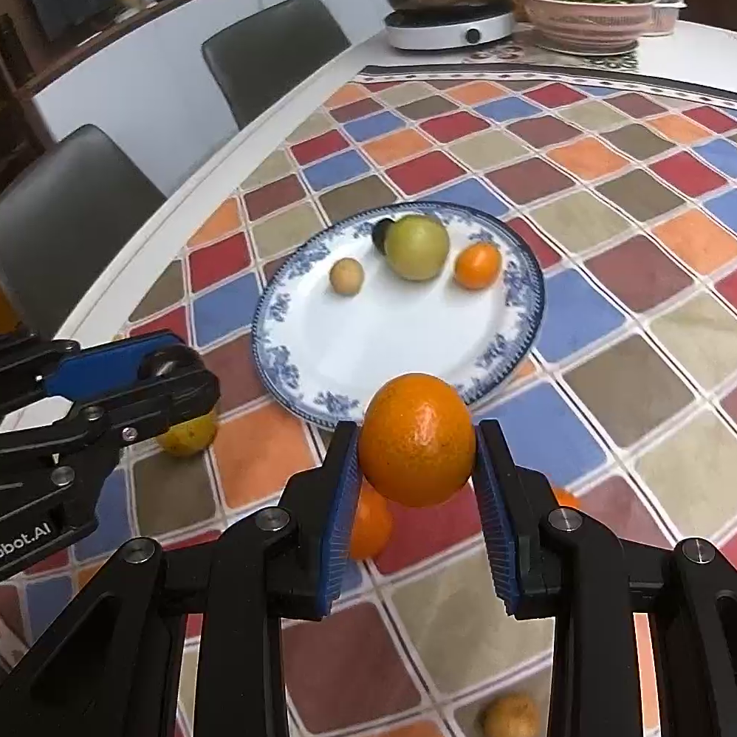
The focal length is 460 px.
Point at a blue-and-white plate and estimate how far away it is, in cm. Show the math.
Pixel: (326, 351)
Endpoints: (252, 334), (543, 285)
Size in the image = sqrt((543 - 252)^2 + (334 - 285)^2) = 295 px
Physical size: about 21.6 cm
Distance = focal length * physical size / size in the image = 460 * 21.6 / 295 = 33.7 cm
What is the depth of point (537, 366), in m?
0.28
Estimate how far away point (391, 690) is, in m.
0.17
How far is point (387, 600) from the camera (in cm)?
20.6
